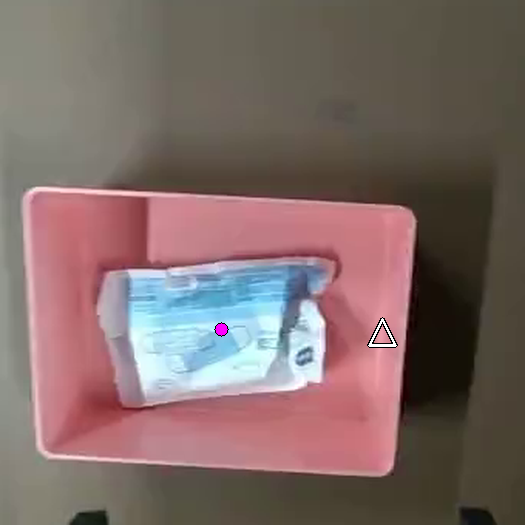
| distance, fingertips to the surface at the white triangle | 379 mm |
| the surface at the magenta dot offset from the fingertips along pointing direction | 352 mm |
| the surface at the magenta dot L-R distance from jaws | left: 77 mm |
